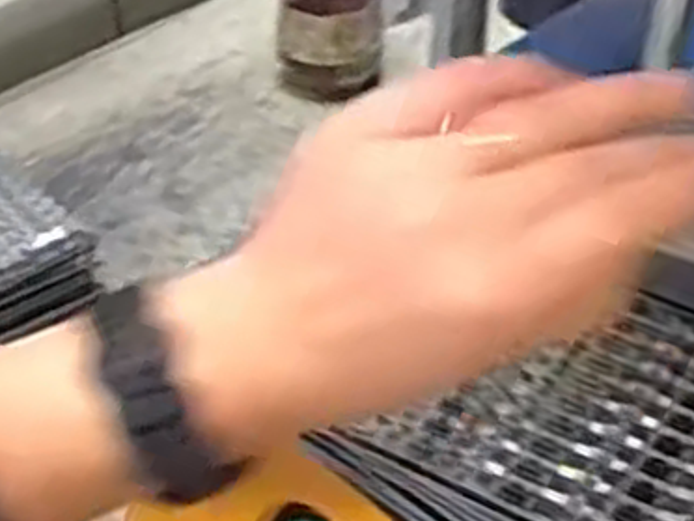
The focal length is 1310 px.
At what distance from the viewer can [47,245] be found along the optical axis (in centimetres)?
62.4

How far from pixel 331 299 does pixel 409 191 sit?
0.034m

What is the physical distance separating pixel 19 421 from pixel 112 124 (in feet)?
1.449

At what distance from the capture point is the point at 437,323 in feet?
1.101

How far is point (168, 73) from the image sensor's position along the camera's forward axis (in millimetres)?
815

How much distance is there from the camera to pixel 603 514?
41.5 centimetres

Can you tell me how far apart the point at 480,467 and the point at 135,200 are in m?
0.342

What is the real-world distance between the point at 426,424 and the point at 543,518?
0.049 meters

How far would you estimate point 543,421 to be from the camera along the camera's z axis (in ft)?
1.451

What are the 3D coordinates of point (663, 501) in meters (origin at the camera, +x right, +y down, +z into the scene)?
(0.096, 0.074, 0.419)

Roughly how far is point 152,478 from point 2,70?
58.2 cm

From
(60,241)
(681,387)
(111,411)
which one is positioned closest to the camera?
(111,411)

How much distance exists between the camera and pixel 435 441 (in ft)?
1.423

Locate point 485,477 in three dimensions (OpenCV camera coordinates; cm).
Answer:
(4.3, 6.8, 42.5)

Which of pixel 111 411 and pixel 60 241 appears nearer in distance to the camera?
pixel 111 411

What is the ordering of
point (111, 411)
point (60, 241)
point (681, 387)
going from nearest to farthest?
point (111, 411) → point (681, 387) → point (60, 241)

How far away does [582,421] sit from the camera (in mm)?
442

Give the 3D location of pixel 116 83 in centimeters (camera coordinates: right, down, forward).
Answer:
(-14.3, -11.0, 80.3)

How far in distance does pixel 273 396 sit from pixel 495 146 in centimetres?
8.8

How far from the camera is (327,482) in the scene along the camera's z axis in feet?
1.592

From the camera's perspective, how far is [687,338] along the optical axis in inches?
18.47

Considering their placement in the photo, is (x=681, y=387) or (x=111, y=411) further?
(x=681, y=387)
